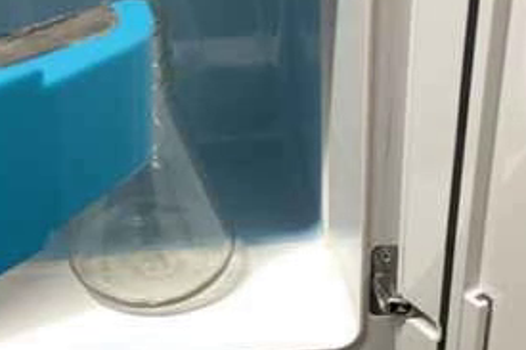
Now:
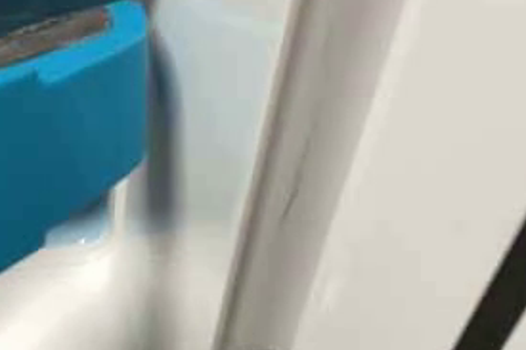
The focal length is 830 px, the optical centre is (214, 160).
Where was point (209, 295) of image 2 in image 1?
[359, 211]
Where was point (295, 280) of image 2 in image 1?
[396, 191]
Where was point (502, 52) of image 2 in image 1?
[438, 49]
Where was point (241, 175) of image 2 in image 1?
[362, 134]
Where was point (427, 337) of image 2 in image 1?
[442, 186]
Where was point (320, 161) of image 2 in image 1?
[395, 122]
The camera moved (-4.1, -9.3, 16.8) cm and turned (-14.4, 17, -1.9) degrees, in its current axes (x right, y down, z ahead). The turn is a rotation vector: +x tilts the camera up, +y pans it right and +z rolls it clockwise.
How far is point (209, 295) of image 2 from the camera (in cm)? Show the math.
Match in image 1: (359, 211)
Lens distortion: small
Without the rotation = (359, 211) rotated by (14.4, -17, 1.9) degrees = (112, 0)
Shift in y = 0 - 295 = -295 px
Pixels from centre = 0 - 160 = -160 px
Depth = (focal length · move down - pixels from centre · move ahead) / shift = (830 · (-9.3) - (-160) · 16.8) / (-295) = (-7719 - (-2688)) / (-295) = -5031 / (-295) = 17.1 cm
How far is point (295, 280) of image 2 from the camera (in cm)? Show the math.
Match in image 1: (396, 191)
Lens distortion: small
Without the rotation = (396, 191) rotated by (14.4, -17, 1.9) degrees = (149, -18)
Shift in y = -18 - 280 = -298 px
Pixels from centre = -18 - 160 = -178 px
Depth = (focal length · move down - pixels from centre · move ahead) / shift = (830 · (-9.3) - (-178) · 16.8) / (-298) = (-7719 - (-2990.4)) / (-298) = -4728.6 / (-298) = 15.9 cm
